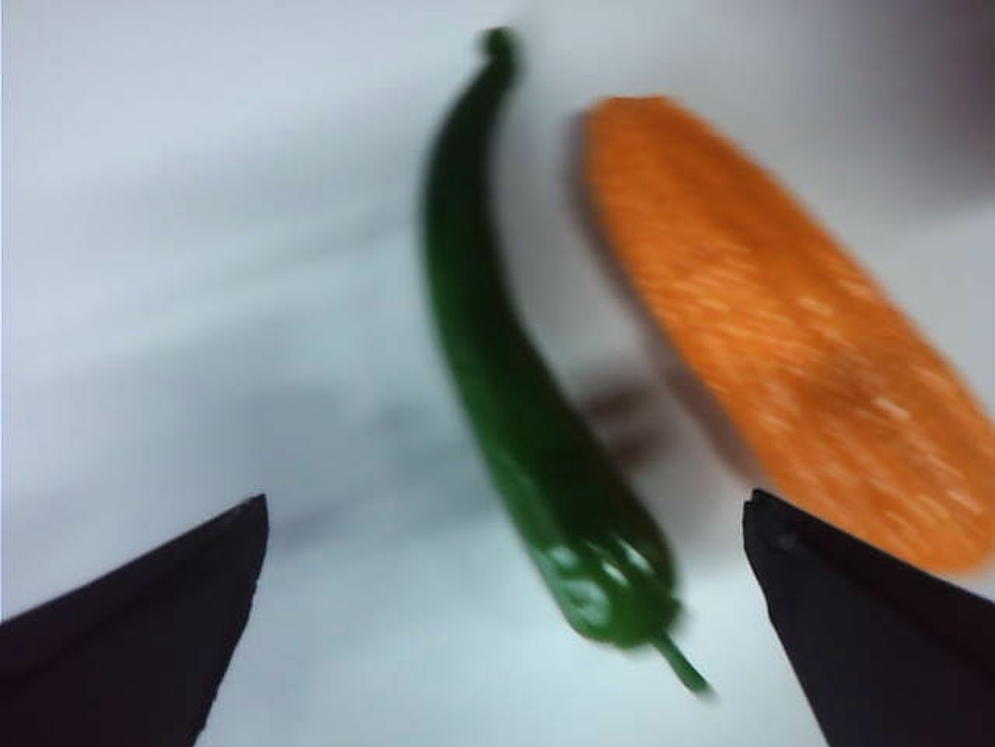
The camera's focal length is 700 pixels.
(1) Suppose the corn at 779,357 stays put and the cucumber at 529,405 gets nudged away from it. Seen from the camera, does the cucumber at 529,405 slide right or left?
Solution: Left.
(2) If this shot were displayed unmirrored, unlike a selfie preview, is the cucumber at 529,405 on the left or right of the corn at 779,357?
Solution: Left.
